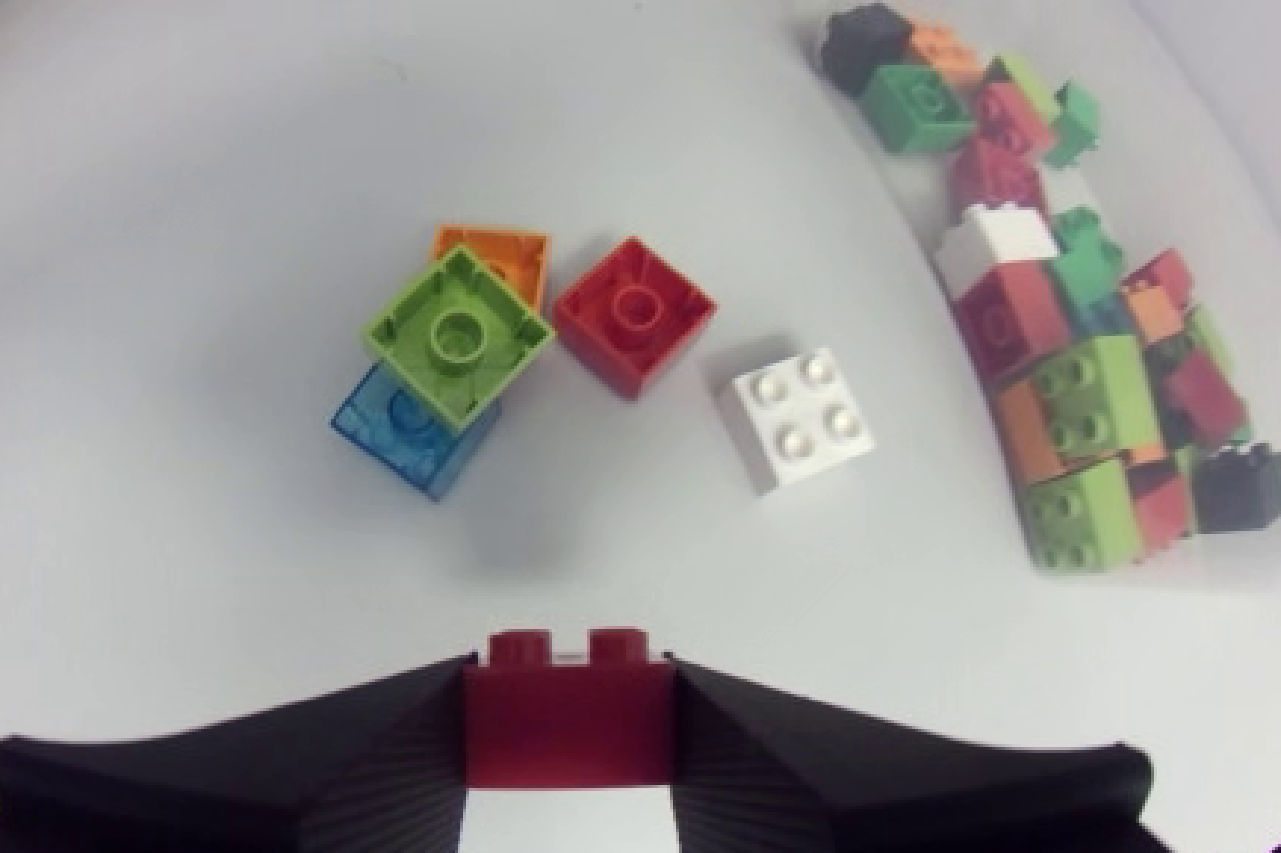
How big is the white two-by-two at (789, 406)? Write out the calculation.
Actual size ~ 3.1 cm
Opposite edges: (769, 363), (819, 470)
Apparent size = sqrt((819 - 769)**2 + (470 - 363)**2) = 118 px
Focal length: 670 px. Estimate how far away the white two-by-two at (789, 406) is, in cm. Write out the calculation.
Depth = focal length * actual size / apparent size = 670 * 3.1 / 118 = 17.6 cm
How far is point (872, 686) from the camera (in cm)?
17.7
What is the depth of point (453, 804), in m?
0.088
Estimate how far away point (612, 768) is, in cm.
9.5
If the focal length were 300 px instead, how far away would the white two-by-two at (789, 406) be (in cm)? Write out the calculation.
Depth = focal length * actual size / apparent size = 300 * 3.1 / 118 = 7.9 cm
